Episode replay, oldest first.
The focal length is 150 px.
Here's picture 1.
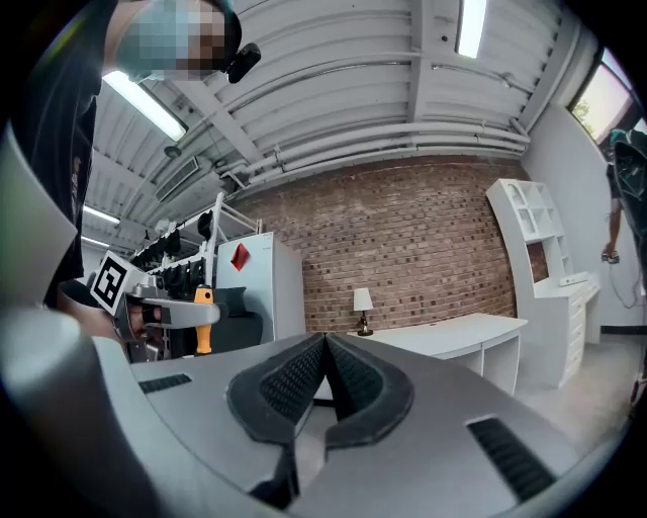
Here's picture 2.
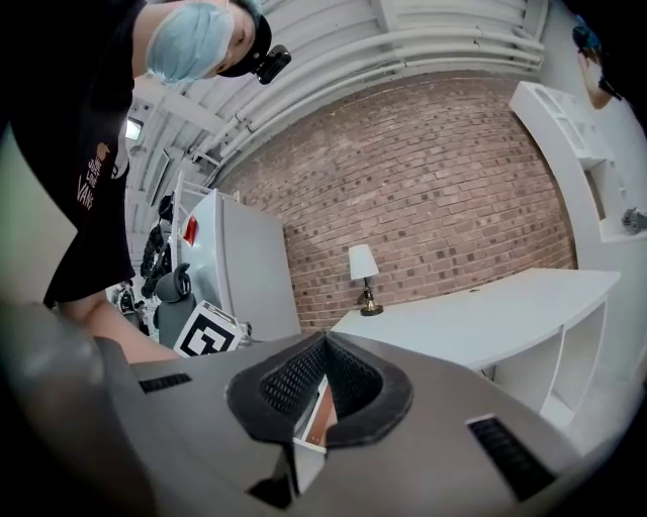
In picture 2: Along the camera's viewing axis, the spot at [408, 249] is 0.8 m out.
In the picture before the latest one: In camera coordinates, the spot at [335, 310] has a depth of 1.4 m.
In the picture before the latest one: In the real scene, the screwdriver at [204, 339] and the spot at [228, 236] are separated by 1.9 m, point to point.
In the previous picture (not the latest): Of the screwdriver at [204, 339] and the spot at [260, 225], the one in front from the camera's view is the screwdriver at [204, 339].
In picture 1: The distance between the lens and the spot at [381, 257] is 1.4 m.
